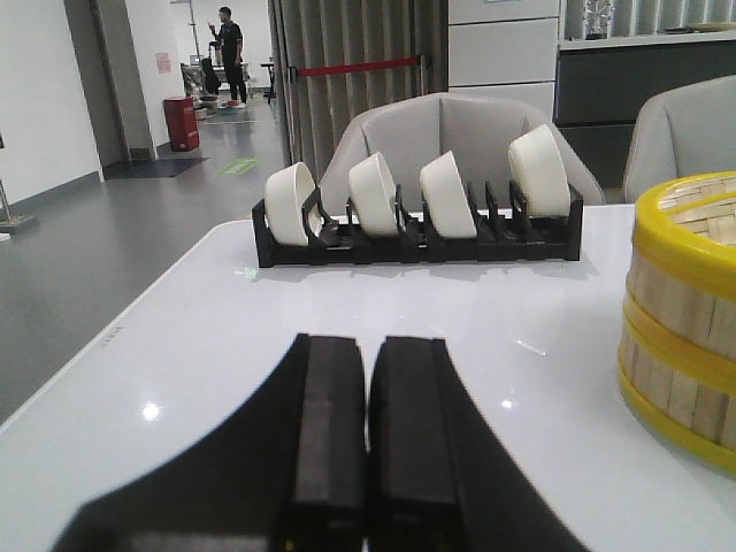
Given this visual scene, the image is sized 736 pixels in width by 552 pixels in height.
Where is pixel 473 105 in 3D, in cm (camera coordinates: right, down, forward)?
(19.0, -26.5, 103.3)

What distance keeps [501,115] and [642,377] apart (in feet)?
2.281

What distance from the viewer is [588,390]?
0.443m

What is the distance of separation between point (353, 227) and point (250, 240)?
16.7cm

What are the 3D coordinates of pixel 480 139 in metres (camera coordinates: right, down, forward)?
(0.202, -0.201, 1.025)

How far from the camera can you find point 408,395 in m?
0.098

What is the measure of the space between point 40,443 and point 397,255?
1.377 feet

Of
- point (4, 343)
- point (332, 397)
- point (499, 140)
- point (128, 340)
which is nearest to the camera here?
point (332, 397)

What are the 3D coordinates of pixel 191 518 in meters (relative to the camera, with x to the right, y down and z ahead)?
(-0.020, 0.030, 0.064)

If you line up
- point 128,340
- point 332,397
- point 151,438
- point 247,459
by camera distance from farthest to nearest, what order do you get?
point 128,340 > point 151,438 > point 332,397 > point 247,459

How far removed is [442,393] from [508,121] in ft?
3.184

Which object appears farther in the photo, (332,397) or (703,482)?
(703,482)

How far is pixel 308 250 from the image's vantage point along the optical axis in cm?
71.7

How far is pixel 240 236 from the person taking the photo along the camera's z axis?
33.45 inches

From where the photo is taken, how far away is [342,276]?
2.243ft

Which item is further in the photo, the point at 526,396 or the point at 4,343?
the point at 4,343

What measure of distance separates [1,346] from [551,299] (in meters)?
2.365

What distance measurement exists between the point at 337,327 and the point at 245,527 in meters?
0.505

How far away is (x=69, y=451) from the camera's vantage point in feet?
1.357

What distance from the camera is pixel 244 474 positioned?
0.074 metres

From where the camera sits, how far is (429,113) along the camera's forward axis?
105.4 centimetres

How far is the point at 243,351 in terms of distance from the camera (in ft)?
1.745

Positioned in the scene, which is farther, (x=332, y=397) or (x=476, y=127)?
(x=476, y=127)
